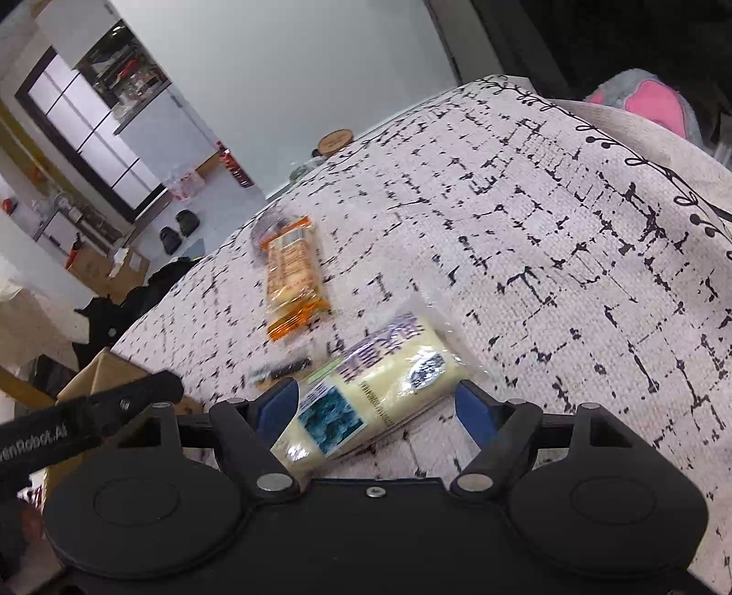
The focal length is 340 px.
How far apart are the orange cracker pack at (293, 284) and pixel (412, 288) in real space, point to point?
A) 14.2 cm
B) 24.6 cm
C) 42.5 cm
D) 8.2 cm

D) 8.2 cm

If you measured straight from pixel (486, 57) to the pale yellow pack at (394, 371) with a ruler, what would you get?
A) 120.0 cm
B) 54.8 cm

A) 120.0 cm

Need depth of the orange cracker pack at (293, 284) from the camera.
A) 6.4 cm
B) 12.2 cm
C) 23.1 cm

C) 23.1 cm

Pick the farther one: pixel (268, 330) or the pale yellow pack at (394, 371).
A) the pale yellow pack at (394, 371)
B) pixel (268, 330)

B) pixel (268, 330)

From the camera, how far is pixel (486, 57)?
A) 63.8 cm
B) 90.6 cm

B) 90.6 cm

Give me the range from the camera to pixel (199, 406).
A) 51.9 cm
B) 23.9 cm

B) 23.9 cm

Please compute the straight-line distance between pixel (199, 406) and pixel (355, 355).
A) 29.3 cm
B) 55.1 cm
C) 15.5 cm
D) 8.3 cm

C) 15.5 cm

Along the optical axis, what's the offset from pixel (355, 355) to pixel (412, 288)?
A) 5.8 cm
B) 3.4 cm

B) 3.4 cm

